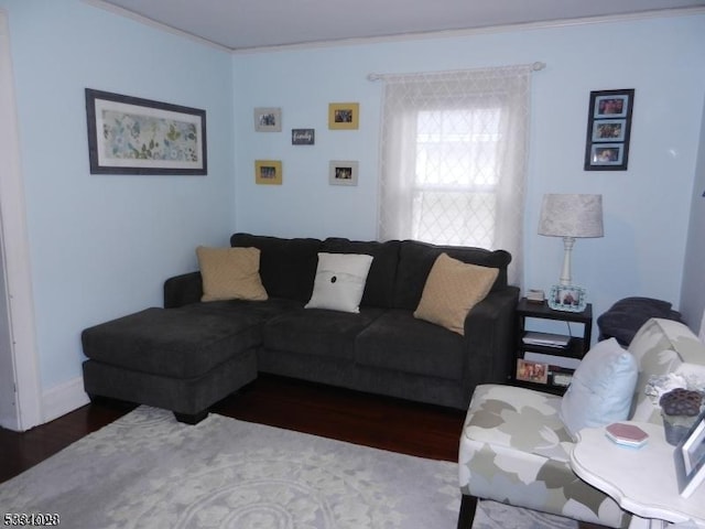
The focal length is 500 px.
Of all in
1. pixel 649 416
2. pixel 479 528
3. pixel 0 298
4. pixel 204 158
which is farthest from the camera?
pixel 204 158

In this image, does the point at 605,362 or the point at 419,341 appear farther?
the point at 419,341

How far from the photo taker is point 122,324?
2994 mm

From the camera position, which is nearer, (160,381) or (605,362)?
(605,362)

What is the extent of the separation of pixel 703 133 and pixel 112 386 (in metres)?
3.80

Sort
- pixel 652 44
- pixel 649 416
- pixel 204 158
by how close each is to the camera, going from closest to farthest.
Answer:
1. pixel 649 416
2. pixel 652 44
3. pixel 204 158

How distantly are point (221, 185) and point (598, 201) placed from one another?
2852 mm

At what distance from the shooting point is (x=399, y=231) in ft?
12.7

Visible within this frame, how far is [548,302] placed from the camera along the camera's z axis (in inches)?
132

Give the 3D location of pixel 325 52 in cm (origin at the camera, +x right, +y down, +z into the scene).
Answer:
(-21, -165, 392)

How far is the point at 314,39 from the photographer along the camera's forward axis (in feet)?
12.5

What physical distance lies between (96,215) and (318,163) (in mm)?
1733

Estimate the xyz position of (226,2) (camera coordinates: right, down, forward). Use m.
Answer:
(-0.76, -1.57, 3.02)

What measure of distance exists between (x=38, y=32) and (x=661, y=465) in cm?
329

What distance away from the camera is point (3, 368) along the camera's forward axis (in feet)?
8.87

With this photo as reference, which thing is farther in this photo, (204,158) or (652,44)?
(204,158)

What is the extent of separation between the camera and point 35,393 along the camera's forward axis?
9.04 feet

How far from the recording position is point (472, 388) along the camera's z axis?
2.85 metres

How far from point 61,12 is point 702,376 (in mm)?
3411

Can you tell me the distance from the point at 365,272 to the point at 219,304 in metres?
1.05

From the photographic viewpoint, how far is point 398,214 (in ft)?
12.6

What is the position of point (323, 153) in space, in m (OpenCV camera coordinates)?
(-0.24, -0.89, 4.07)

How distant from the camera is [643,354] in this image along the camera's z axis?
1.92 metres
